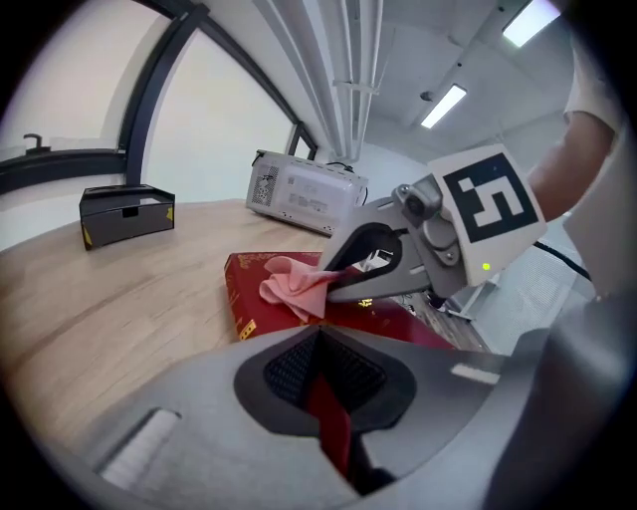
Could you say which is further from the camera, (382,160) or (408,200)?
(382,160)

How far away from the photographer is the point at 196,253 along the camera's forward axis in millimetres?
226

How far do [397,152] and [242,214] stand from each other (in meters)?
4.08

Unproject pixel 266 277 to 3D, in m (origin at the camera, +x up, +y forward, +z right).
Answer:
(-0.028, 0.159, -0.056)

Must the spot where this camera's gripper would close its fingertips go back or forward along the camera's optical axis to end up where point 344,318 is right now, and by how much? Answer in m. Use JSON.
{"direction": "forward", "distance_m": 0.028}

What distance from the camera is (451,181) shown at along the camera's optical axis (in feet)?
0.26

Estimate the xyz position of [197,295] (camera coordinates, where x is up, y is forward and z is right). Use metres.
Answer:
(-0.054, 0.154, -0.149)

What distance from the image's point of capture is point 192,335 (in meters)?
0.11

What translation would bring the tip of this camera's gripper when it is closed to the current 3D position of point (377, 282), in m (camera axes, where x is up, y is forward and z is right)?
(0.027, 0.016, 0.045)

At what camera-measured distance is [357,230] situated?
14.3 centimetres

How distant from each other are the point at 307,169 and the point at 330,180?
96mm

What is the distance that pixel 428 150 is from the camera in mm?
2836

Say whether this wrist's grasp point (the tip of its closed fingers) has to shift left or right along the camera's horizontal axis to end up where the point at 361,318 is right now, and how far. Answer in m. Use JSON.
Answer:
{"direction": "right", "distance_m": 0.037}

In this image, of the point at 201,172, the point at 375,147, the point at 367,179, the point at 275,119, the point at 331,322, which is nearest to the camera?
the point at 331,322

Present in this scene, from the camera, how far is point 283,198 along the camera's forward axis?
1.722ft

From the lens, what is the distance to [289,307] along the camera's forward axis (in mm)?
130

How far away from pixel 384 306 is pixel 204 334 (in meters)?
0.20

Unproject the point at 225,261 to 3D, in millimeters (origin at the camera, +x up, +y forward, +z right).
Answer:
(-16, 239, -162)

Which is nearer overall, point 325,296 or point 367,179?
point 325,296

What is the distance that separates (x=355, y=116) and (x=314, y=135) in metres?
0.78

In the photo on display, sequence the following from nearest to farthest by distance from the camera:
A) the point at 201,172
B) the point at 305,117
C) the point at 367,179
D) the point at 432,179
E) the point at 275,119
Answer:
the point at 432,179 < the point at 367,179 < the point at 201,172 < the point at 275,119 < the point at 305,117

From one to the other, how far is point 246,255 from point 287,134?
2123 mm

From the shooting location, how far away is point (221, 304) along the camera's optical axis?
15.8cm

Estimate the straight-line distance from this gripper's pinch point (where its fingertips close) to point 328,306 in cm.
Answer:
3.8

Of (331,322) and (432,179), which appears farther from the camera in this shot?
(331,322)

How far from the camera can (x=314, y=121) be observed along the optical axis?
1.55 m

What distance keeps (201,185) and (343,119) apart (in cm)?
199.6
